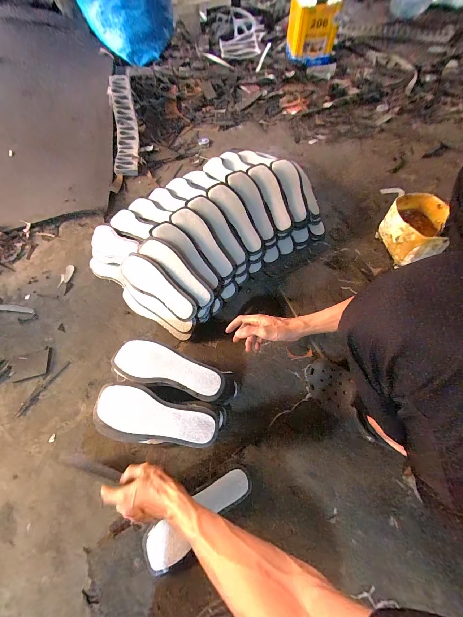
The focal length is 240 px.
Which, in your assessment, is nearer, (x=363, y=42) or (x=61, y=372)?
(x=61, y=372)

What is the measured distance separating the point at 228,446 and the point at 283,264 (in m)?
0.535

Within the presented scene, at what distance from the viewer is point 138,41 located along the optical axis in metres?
1.306

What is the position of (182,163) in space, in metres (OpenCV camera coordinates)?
(-0.212, -0.626, 1.051)

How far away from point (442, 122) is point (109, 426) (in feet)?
5.659

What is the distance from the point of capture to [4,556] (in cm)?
48.8

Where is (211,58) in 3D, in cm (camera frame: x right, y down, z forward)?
(-11.9, -146.7, 142.8)

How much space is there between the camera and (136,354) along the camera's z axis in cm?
51.6

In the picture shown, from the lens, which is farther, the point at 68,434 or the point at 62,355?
the point at 62,355

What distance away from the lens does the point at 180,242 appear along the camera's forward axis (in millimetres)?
664

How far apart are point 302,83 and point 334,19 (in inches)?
26.83

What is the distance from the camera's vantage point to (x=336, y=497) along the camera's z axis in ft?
1.625

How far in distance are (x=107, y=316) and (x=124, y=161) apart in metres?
0.716

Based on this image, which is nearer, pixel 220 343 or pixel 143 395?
pixel 143 395

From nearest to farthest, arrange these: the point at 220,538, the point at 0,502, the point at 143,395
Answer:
the point at 220,538
the point at 143,395
the point at 0,502

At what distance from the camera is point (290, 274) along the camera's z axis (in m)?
0.771

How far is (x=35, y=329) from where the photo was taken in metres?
0.731

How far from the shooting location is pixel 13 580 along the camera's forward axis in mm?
467

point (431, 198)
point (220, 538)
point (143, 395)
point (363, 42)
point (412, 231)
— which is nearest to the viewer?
point (220, 538)

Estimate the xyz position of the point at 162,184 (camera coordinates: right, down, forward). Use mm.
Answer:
(-308, -557, 1090)

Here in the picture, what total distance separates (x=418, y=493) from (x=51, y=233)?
4.208 ft

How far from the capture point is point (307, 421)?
56.7 cm

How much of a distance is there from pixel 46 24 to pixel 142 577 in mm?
2554
